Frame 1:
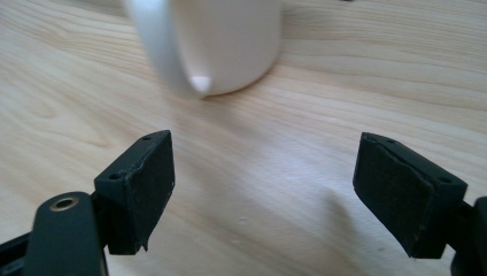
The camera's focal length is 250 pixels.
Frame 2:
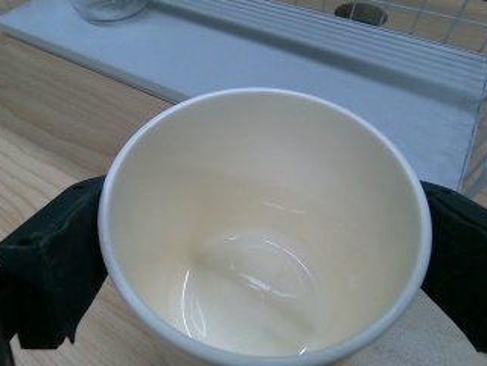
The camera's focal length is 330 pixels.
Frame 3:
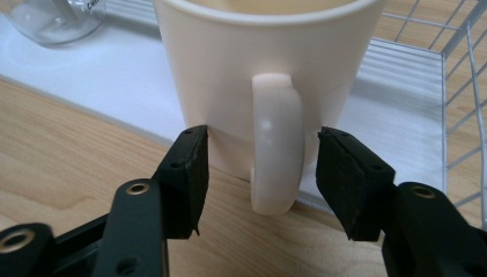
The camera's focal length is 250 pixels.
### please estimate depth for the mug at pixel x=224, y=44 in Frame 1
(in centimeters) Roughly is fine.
Somewhere near 12 centimetres.

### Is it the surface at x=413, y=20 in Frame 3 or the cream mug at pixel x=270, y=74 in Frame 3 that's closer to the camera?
the cream mug at pixel x=270, y=74 in Frame 3

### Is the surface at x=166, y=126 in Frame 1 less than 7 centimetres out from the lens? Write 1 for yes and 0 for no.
0

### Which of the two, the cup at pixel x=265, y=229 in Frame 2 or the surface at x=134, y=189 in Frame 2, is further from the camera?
The more distant is the cup at pixel x=265, y=229 in Frame 2.

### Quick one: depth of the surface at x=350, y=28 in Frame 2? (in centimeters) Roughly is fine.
Around 27 centimetres.

